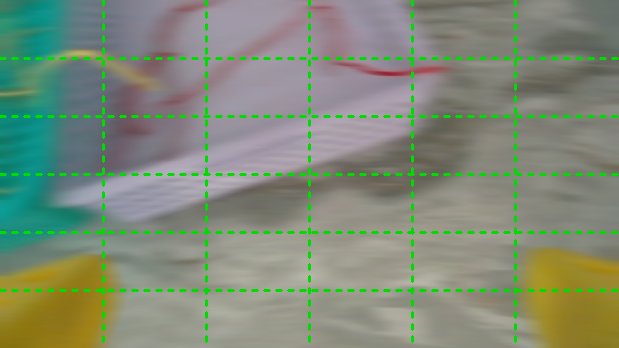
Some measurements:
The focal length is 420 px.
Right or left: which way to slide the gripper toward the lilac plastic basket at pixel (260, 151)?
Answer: left
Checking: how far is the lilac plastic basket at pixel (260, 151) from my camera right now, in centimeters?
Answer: 26.8 cm
